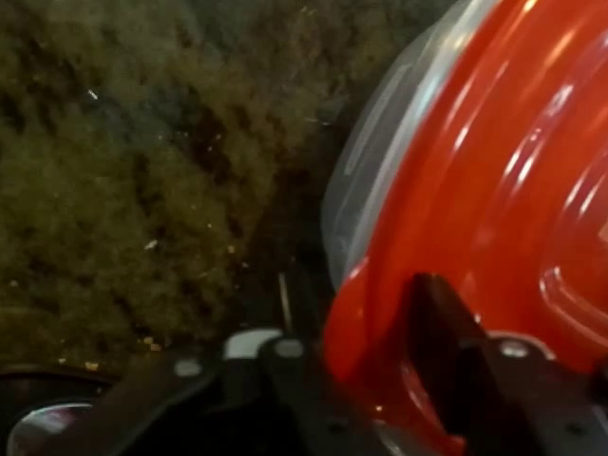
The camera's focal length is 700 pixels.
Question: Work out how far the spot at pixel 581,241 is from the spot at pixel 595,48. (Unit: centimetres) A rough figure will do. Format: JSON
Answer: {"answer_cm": 5}

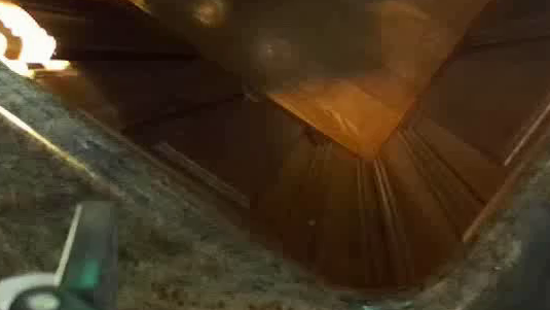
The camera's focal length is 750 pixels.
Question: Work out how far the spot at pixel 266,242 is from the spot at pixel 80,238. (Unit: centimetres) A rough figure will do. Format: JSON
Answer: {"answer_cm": 22}

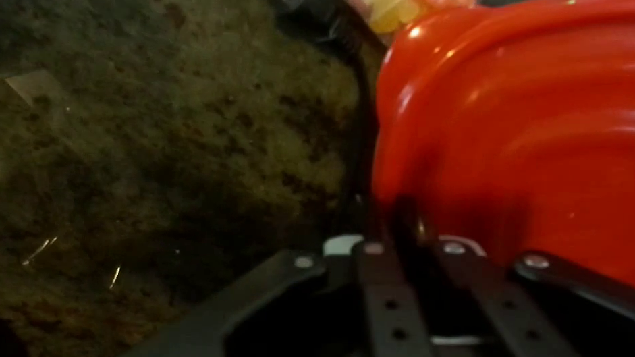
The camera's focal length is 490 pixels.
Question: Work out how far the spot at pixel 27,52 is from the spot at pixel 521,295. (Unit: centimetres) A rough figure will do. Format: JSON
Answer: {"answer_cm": 22}

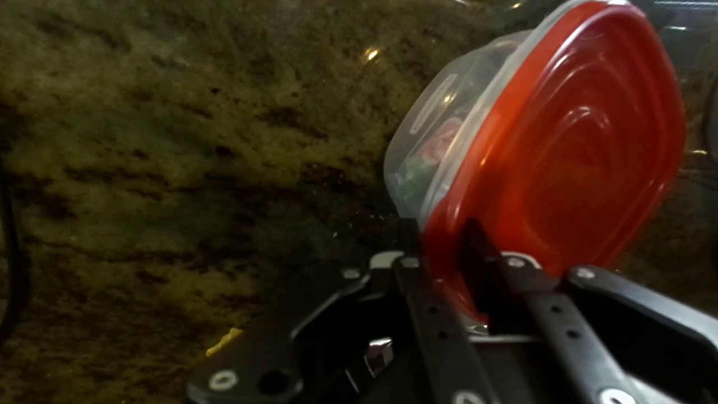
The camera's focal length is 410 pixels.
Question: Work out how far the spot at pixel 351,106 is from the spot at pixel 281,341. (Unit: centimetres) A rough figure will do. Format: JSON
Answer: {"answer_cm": 18}

